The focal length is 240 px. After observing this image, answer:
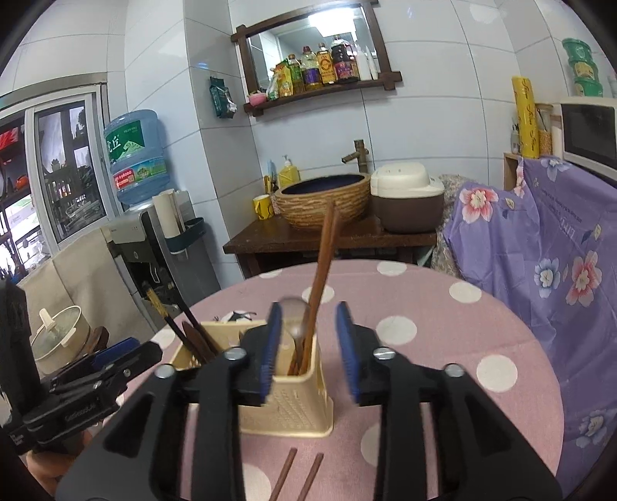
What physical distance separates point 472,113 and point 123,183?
1555mm

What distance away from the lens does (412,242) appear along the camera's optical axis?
2.251ft

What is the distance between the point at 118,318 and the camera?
2.698 ft

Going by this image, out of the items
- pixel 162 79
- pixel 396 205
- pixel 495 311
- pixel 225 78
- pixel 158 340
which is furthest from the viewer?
pixel 225 78

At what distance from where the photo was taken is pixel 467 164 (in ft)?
2.972

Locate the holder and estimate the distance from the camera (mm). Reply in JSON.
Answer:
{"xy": [301, 401], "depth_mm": 178}

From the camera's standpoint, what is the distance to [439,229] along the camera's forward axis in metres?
0.666

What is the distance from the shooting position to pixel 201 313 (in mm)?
518

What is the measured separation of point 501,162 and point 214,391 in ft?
4.391

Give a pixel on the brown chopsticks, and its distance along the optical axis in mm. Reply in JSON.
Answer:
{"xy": [322, 270], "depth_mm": 201}

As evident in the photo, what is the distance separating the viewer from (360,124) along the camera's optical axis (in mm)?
985

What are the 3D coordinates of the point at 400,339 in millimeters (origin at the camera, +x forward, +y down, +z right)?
(349, 149, 150)

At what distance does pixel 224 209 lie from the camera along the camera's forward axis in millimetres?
953

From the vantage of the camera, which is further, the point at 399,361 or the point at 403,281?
the point at 403,281

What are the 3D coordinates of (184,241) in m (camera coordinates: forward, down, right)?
(0.812, -0.028, -0.472)

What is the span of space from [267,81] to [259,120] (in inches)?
9.06

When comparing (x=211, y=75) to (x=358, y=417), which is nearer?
(x=358, y=417)

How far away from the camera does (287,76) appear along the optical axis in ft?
2.882

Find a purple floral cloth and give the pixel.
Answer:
(540, 251)

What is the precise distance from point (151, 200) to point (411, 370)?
1003mm
